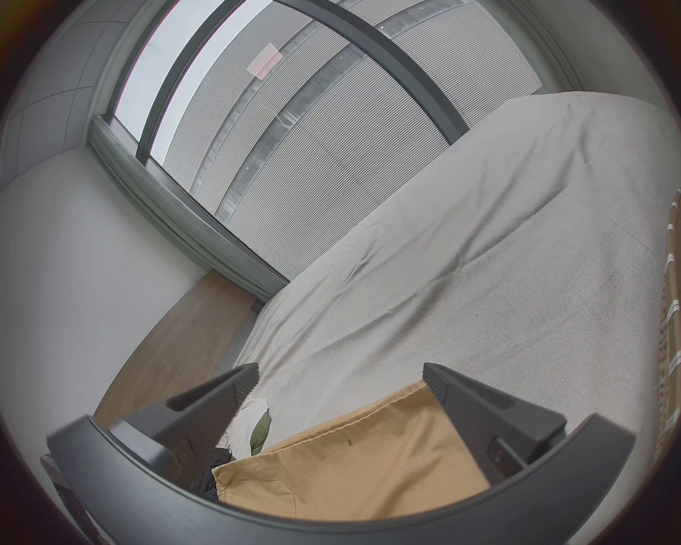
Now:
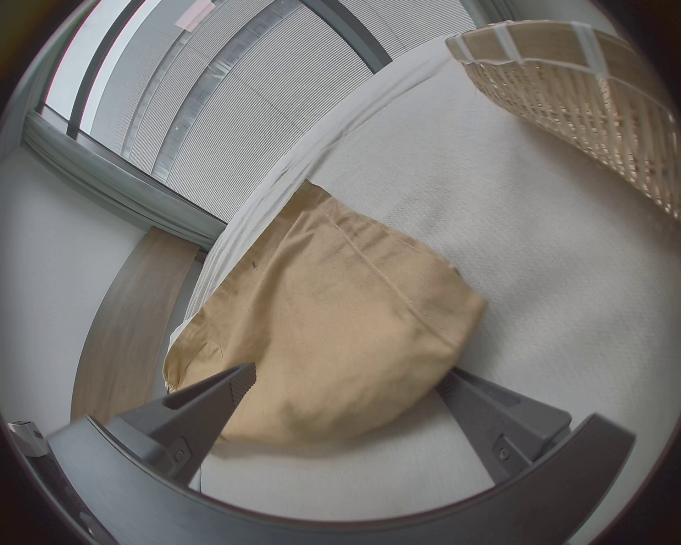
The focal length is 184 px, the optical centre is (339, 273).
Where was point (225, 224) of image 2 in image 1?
[285, 282]
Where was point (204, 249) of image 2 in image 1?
[260, 301]
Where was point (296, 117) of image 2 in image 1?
[368, 185]
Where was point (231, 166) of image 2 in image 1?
[298, 227]
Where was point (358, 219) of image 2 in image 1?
hidden
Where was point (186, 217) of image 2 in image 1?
[247, 268]
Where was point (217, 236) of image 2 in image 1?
[275, 292]
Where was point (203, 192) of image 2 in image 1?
[267, 247]
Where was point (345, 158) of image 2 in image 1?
[476, 323]
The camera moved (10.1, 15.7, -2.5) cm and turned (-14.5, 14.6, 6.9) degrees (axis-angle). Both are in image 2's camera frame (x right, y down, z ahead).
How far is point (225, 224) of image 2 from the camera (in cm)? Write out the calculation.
Same point in image 1: (285, 282)
Lens distortion: too large to triangulate
Depth ≈ 111.4 cm
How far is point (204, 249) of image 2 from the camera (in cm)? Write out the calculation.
Same point in image 1: (260, 301)
Lens distortion: too large to triangulate
Depth ≈ 115.4 cm
